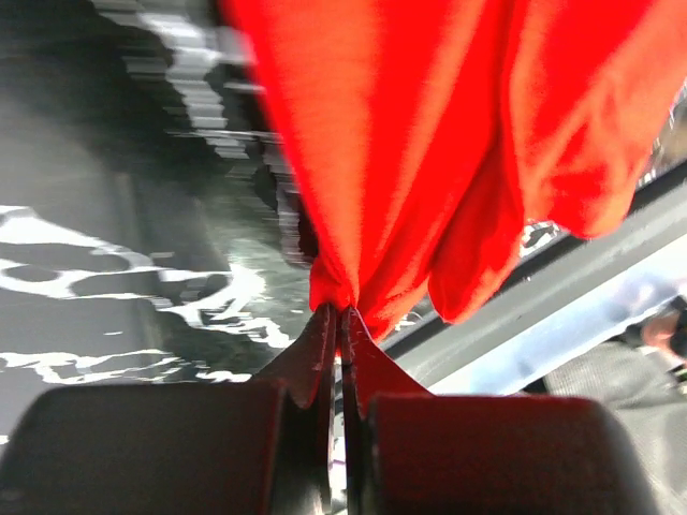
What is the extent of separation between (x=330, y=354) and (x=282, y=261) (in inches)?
2.21

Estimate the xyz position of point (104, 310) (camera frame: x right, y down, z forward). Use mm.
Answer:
(-74, 15, 128)

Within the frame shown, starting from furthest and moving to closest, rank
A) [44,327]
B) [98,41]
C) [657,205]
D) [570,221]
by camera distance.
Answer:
[657,205] > [570,221] > [44,327] > [98,41]

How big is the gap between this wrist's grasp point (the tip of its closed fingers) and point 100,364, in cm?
8.8

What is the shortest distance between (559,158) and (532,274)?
0.153 m

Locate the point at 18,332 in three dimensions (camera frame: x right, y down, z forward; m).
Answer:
(-0.094, 0.020, 0.120)

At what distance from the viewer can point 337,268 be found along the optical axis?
132 mm

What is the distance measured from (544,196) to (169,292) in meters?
0.133

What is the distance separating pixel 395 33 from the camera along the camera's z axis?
9.2 cm

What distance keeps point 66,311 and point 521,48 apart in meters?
0.148

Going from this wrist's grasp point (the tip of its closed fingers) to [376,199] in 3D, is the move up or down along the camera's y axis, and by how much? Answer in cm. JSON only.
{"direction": "up", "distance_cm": 3.8}

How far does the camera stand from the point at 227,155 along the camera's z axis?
0.103m

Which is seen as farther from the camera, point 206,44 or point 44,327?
point 44,327

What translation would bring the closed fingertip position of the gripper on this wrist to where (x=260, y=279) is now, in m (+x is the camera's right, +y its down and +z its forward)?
(-0.029, -0.013, 0.001)

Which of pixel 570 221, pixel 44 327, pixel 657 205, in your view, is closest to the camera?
pixel 44 327

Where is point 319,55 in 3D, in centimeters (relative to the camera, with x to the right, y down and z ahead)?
(-0.5, -4.4, 8.9)

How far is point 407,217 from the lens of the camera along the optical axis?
0.139m

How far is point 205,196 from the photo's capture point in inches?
4.35

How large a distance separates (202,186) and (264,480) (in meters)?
0.089

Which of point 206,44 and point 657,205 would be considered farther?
point 657,205

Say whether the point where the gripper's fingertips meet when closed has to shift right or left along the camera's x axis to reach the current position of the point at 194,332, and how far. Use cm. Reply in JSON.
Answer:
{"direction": "left", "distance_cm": 5.5}

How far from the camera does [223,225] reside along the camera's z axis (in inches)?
4.80

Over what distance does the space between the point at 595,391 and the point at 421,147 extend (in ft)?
2.905

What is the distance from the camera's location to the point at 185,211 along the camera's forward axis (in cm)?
11.2

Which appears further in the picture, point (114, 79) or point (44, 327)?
point (44, 327)

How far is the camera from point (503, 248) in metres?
0.151

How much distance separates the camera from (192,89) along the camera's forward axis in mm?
87
